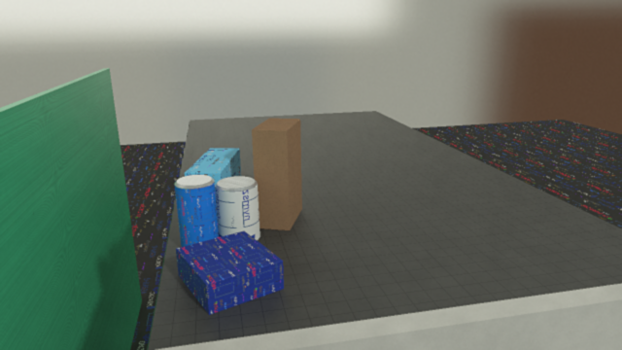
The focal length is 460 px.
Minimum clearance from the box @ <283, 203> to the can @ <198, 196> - 3.3 in
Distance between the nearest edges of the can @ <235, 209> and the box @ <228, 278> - 1.3 in
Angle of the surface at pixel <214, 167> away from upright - 90°
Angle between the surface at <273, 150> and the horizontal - 90°
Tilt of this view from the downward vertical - 72°
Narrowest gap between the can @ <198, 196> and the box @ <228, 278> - 2.1 in
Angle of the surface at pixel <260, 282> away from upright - 0°
